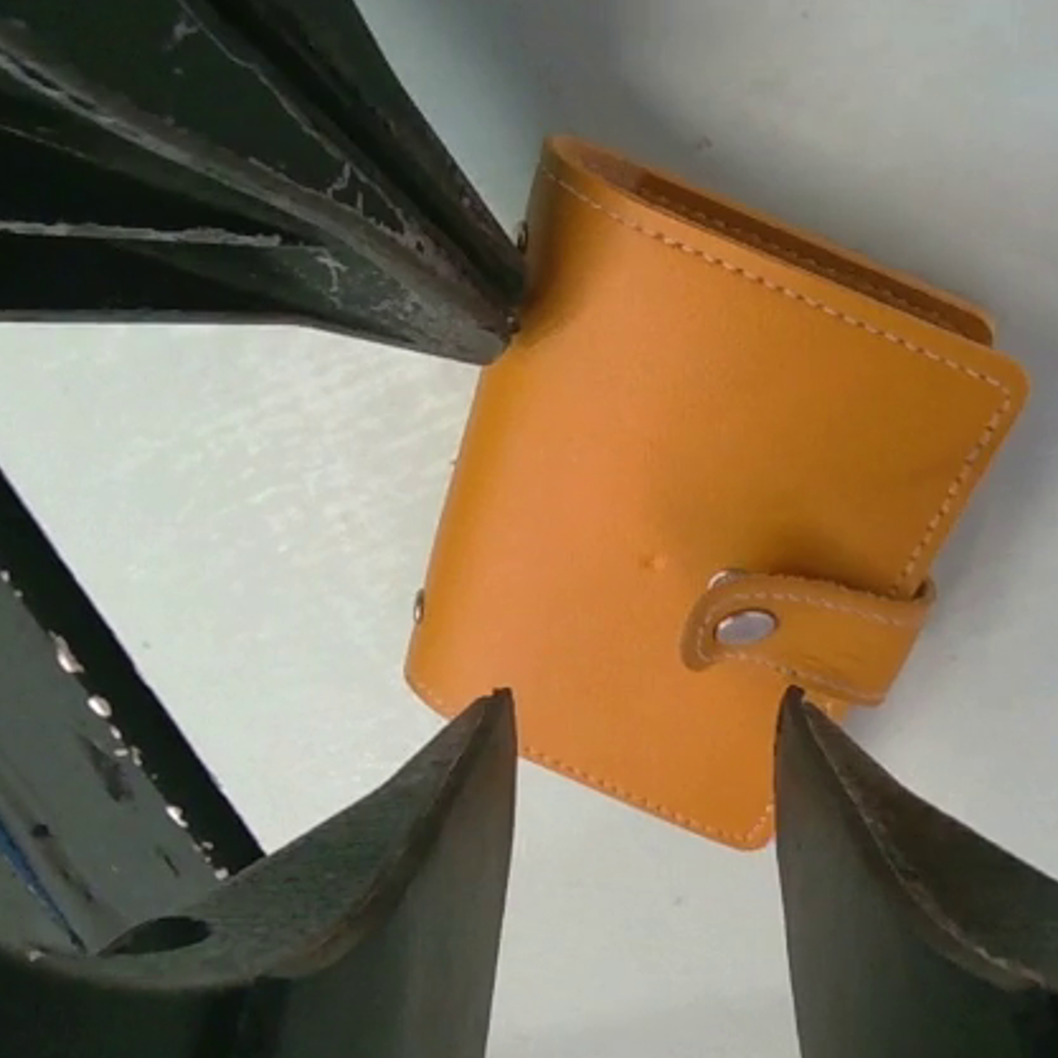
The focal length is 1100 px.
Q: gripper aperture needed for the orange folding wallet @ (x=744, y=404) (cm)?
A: about 7.7 centimeters
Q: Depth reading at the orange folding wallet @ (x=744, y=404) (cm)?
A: about 15.7 centimeters
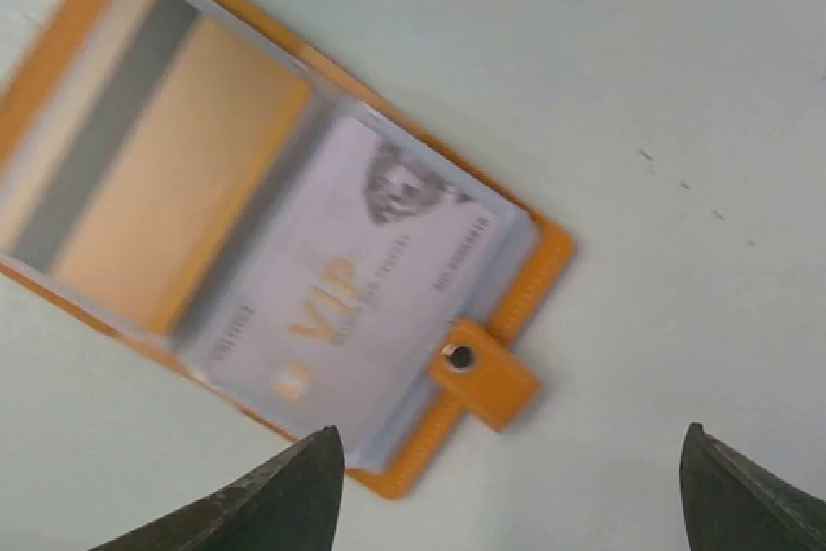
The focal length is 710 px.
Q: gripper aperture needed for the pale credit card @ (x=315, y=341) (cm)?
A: about 6.0 centimeters
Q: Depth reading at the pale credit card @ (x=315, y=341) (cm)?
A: about 20.7 centimeters
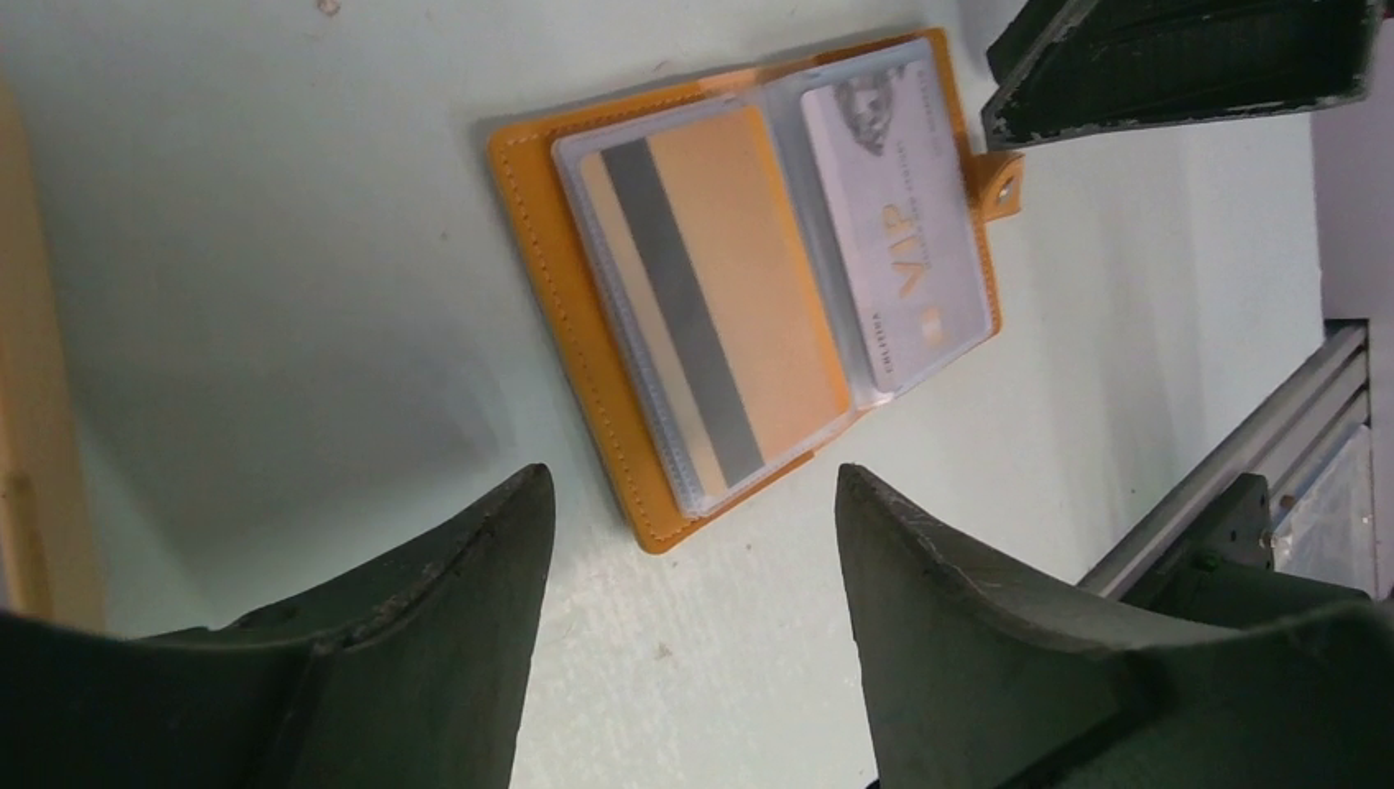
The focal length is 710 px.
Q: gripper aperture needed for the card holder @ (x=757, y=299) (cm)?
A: about 9.8 centimeters
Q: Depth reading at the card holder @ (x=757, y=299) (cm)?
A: about 18.0 centimeters
